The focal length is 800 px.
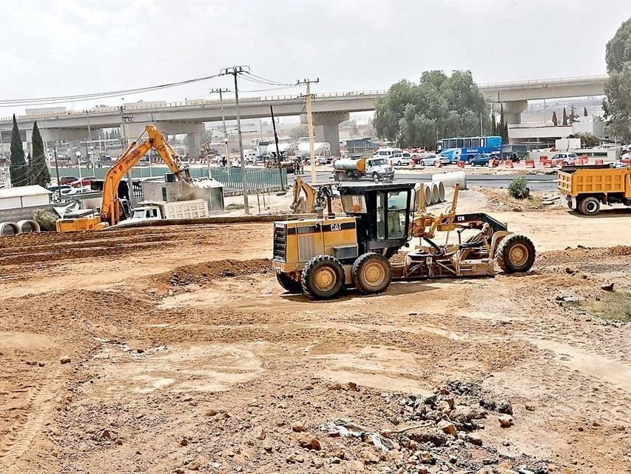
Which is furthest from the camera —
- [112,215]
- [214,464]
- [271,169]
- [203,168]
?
[203,168]

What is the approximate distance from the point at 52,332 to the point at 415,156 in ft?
210

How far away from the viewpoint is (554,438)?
9.90m

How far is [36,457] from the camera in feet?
29.5

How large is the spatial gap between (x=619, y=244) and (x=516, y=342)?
553 inches

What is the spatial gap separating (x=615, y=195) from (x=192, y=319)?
22.9m

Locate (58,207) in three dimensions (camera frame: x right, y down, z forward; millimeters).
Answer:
(-13625, -1586, 42735)

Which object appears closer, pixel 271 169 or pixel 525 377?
pixel 525 377

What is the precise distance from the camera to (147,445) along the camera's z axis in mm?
9267

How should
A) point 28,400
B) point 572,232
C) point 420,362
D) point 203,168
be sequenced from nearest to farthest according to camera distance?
point 28,400, point 420,362, point 572,232, point 203,168

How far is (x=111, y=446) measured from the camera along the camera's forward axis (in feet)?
30.5

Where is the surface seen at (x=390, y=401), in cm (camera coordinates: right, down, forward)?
(102, 223, 1088)

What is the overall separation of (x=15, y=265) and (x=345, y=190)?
1264cm

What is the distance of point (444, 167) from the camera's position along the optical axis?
7311cm

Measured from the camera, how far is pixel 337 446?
905cm

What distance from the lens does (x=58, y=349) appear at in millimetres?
13986

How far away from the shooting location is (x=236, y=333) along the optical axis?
49.7ft

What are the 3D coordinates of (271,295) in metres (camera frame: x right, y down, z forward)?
(-1.07, 1.42, 19.69)

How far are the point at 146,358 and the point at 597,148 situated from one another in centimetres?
6765

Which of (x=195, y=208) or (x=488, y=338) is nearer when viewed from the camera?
(x=488, y=338)

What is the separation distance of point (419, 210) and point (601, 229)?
12.9m

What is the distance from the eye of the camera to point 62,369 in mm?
12730

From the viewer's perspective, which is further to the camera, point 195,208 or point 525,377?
point 195,208
